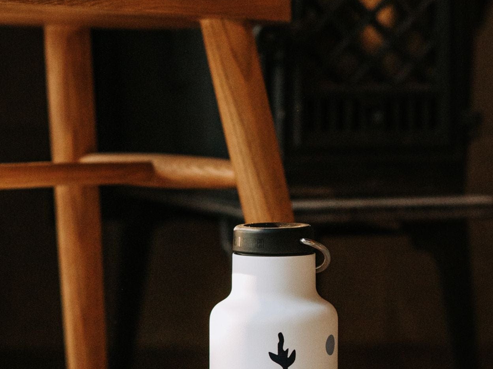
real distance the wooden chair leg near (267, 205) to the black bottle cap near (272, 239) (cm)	12
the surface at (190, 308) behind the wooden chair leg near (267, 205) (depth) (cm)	91
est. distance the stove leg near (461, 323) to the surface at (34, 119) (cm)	68
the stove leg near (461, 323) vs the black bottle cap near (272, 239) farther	stove leg
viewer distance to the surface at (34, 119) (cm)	191
